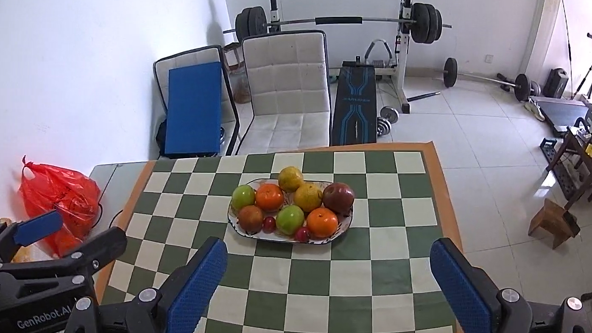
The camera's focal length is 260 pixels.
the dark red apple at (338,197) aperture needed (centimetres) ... 6
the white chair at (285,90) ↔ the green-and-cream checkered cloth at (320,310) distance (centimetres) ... 106
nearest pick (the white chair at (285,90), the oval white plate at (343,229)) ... oval white plate
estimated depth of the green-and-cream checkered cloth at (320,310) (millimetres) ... 435
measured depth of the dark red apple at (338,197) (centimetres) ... 52
